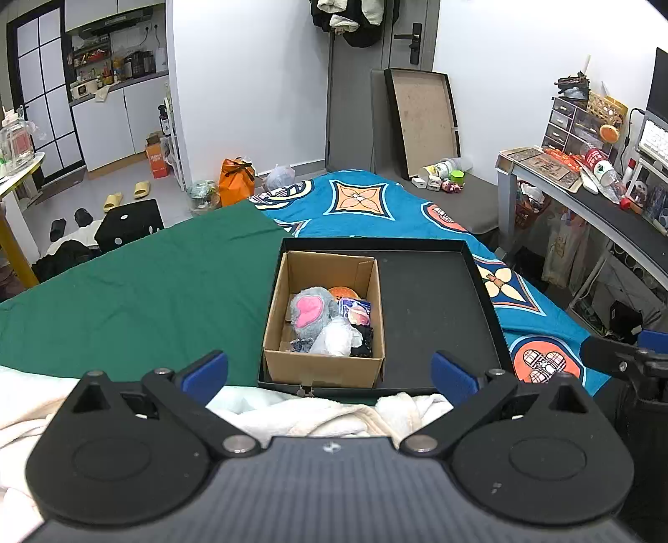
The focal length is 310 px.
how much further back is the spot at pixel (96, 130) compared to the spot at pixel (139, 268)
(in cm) ~115.7 cm
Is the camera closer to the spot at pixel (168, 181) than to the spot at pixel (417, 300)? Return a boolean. false
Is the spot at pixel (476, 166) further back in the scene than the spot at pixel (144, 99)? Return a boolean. false
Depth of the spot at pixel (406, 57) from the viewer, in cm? ~109.4 cm
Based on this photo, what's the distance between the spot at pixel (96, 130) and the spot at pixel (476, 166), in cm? ~266.7 cm
